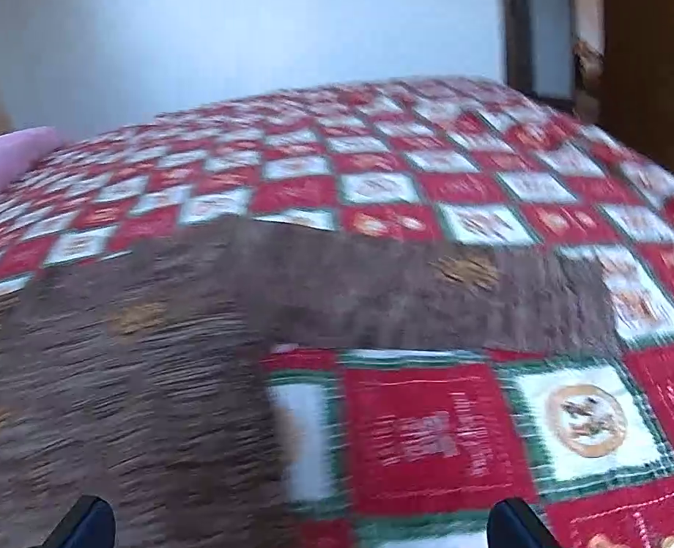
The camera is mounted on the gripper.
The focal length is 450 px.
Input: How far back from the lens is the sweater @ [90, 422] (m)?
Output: Close to 0.252 m.
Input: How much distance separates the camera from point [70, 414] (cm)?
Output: 26.2 cm.
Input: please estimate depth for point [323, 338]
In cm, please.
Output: I'd estimate 29.7 cm.
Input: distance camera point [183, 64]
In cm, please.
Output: Point [183, 64] sits about 193.5 cm away.
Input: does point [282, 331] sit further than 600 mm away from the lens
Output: no
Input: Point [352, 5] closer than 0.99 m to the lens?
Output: no
